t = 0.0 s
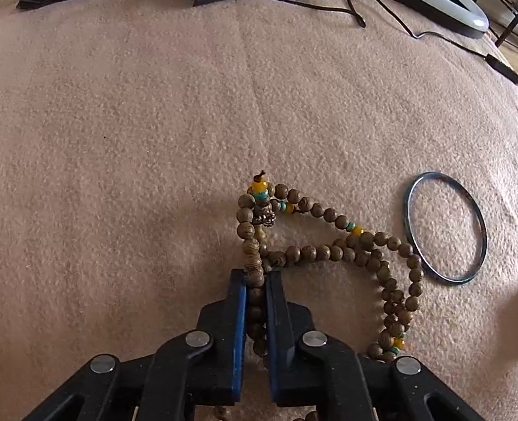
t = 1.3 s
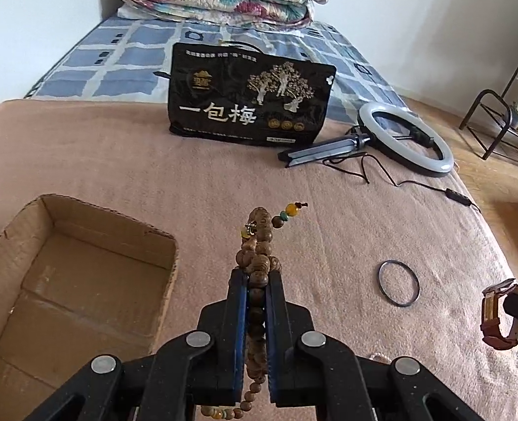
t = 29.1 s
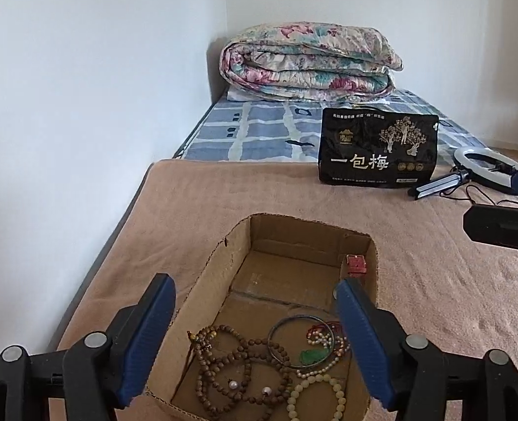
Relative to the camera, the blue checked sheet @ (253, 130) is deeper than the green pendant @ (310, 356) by 61.0 cm.
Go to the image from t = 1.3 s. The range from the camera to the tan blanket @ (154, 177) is 38.8 cm.
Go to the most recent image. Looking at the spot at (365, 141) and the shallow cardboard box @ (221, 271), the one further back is the spot at (365, 141).
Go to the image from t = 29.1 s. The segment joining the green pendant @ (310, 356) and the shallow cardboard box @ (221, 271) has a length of 13.8 cm.
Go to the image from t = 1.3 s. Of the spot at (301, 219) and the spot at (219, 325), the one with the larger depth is the spot at (301, 219).
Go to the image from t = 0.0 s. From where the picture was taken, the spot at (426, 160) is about 17.1 cm away.
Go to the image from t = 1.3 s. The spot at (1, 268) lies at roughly 21.0 cm from the camera.
